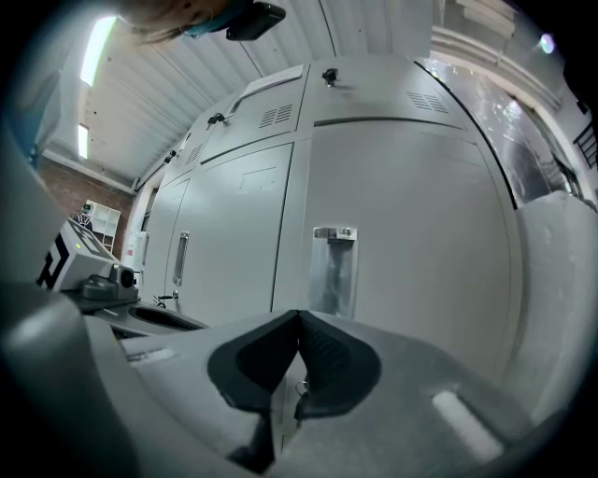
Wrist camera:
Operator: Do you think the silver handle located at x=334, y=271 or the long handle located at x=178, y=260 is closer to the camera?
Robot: The closer one is the silver handle.
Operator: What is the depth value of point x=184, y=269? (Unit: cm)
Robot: Looks like 22.2 cm.
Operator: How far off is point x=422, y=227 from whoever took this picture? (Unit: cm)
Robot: Estimated at 11.6 cm.
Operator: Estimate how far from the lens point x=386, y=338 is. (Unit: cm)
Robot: It's 5.5 cm away.
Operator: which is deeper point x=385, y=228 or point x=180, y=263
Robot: I think point x=180, y=263.
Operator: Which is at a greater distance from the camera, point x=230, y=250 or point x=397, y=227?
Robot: Point x=230, y=250, I'd say.
